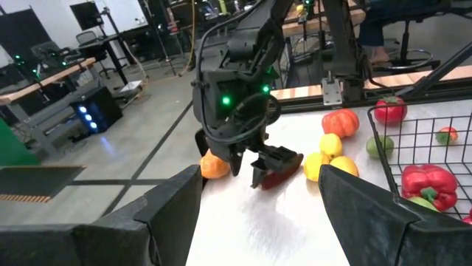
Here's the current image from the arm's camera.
Query: What translation, sideways and vertical only, points the jaws at the red bell pepper at (428,182)? Answer in a sentence.
Result: That's 10.9 inches to the right and 5.3 inches down.
Query: How should I move, left or right, to get my gripper in line with the yellow fruit at (317,159)? Tell me briefly.
Result: The yellow fruit at (317,159)? right.
Query: Distance of the red bell pepper at (428,182) from the lens? Tell me briefly.
Result: About 14.1 inches.
Query: Is the gripper going to be short of the yellow fruit at (317,159) even after moving 9 inches in the direction it points?
Result: yes
